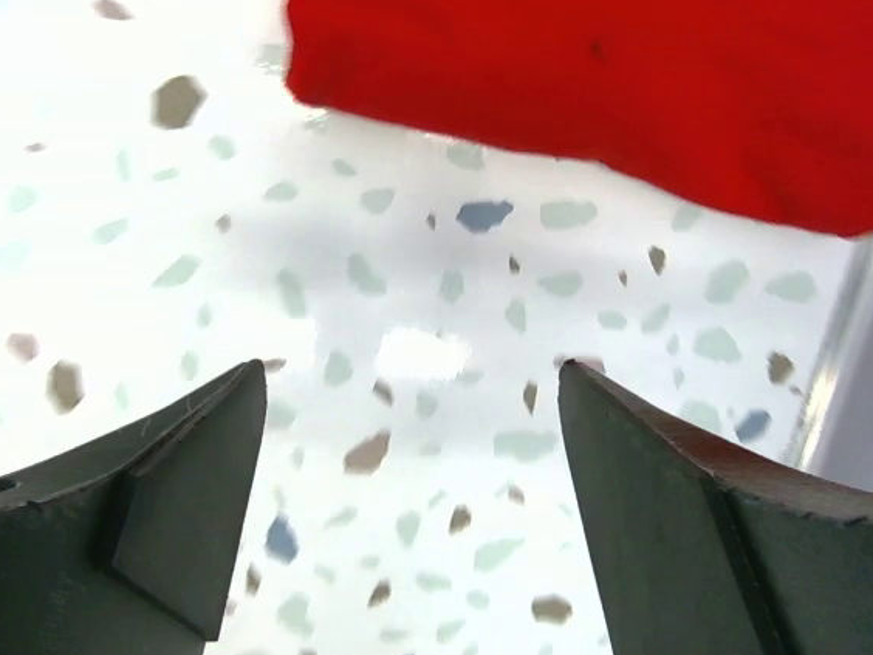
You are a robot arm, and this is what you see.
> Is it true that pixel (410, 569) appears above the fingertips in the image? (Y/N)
N.
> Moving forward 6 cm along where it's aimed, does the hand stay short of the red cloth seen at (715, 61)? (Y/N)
Y.
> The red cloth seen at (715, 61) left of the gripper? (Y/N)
N.
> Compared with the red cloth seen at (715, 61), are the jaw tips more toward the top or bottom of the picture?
Bottom.
